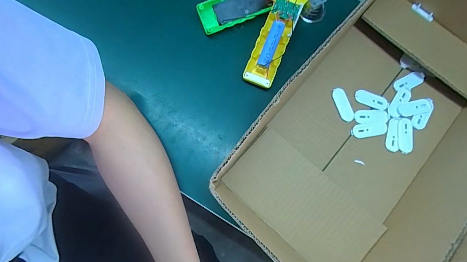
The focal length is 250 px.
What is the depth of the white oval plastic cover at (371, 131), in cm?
35.2
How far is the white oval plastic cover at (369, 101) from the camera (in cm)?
36.2
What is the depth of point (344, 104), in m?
0.359
